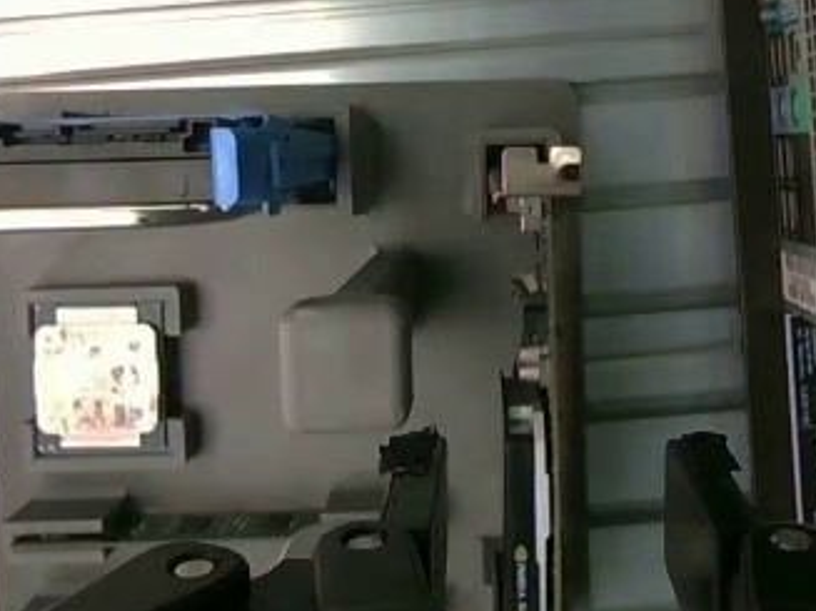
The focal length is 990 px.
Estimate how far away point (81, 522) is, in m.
0.334
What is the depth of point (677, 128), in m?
0.365
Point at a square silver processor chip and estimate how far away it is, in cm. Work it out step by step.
Pixel: (96, 365)
Edges: (97, 310), (97, 447)
Size in the image = 447 - 310 = 137 px
Real size ≈ 4.8 cm
Distance = focal length × real size / size in the image = 990 × 4.8 / 137 = 34.7 cm
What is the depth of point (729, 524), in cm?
11.3
